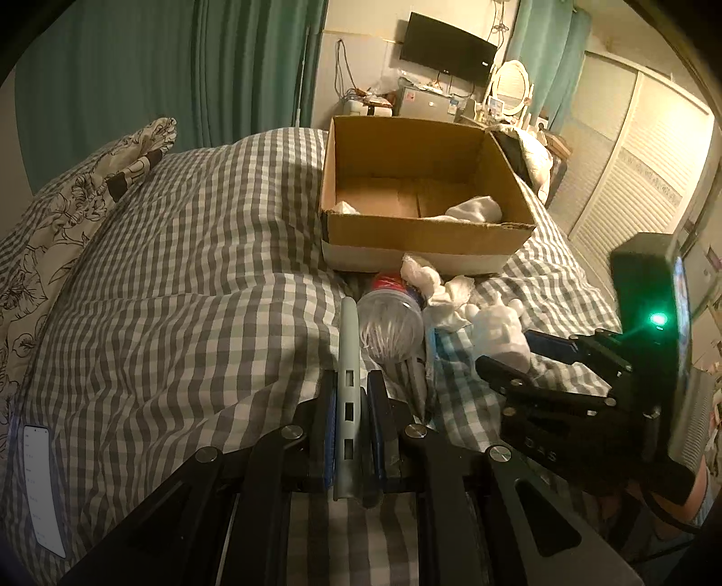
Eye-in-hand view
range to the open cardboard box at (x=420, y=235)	23.8 centimetres
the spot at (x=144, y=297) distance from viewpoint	26.2 centimetres
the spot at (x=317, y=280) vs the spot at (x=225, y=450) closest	The spot at (x=225, y=450)
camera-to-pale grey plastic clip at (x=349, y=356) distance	10.9 centimetres
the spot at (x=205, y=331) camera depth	18.9 centimetres
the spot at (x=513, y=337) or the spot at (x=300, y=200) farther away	The spot at (x=300, y=200)
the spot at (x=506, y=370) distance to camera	15.7 centimetres
